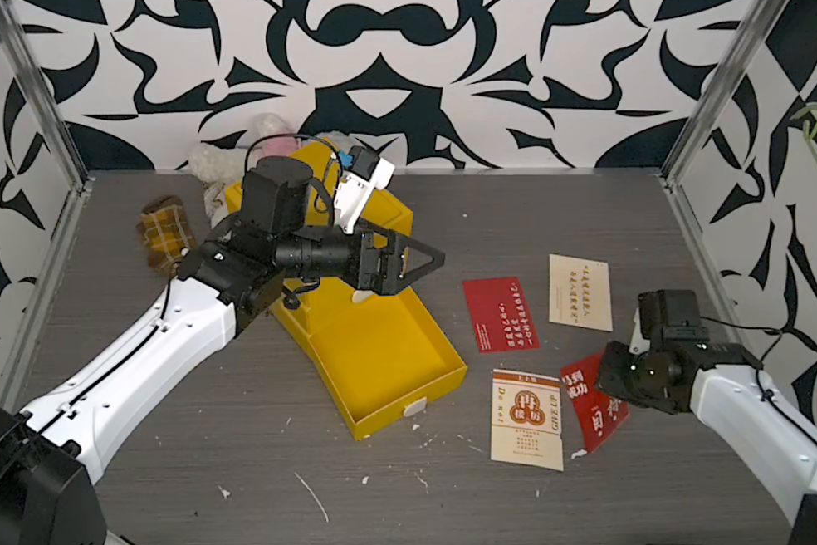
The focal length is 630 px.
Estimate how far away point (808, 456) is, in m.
0.486
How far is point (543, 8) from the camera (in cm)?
101.2
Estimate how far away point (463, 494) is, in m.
0.854
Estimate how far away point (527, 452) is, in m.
0.885
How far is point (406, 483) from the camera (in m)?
0.864
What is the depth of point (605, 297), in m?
1.040
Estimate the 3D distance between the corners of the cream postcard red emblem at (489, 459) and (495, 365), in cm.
14.1
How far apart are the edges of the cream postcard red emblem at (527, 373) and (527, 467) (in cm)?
13.9
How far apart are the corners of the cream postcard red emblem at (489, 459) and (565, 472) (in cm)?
10.4
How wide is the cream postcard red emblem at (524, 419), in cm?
10.3
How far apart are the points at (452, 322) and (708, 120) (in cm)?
61.8
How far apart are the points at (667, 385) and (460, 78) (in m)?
0.654
